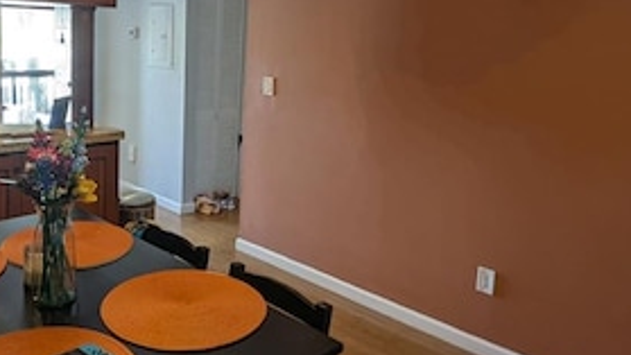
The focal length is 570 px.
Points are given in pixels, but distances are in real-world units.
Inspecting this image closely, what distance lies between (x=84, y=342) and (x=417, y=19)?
7.30 ft

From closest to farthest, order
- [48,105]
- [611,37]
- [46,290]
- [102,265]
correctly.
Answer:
1. [46,290]
2. [102,265]
3. [611,37]
4. [48,105]

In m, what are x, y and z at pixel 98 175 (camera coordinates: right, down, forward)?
(-1.12, -0.01, 2.77)

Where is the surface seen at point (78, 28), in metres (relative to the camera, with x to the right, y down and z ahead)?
(-1.26, -0.79, 2.75)

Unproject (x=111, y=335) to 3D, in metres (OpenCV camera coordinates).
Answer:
(-0.47, 0.35, 1.29)

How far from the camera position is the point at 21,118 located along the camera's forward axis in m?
2.78

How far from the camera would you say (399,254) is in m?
3.15

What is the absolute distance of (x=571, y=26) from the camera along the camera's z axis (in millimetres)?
2467

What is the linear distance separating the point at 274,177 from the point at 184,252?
1.75 meters

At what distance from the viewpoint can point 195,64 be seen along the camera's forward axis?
4.26 m

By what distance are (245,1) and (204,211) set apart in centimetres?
178

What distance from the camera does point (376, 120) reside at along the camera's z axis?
3105 millimetres

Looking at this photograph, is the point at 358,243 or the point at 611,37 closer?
the point at 611,37

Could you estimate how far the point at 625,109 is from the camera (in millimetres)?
2418

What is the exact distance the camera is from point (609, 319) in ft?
8.55

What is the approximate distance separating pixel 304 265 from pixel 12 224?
1.99m

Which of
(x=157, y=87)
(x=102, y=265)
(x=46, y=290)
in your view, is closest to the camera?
(x=46, y=290)

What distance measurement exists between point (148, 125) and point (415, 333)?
270 cm

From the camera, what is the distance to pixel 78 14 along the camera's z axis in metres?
2.73

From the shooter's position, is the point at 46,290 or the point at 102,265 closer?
the point at 46,290

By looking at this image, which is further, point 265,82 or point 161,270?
point 265,82

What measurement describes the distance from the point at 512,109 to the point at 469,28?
0.42m

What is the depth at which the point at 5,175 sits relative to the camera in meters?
2.33
